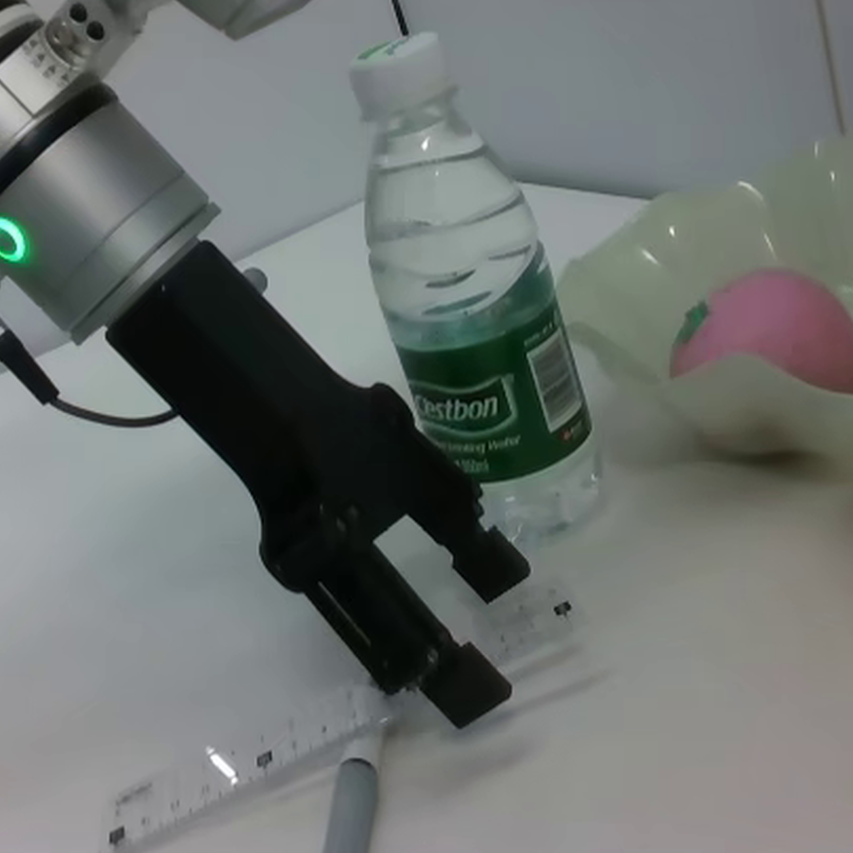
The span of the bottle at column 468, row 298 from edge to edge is 5.9 cm.
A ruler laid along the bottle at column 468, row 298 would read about 17.9 cm.
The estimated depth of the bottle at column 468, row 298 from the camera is 41.9 cm.
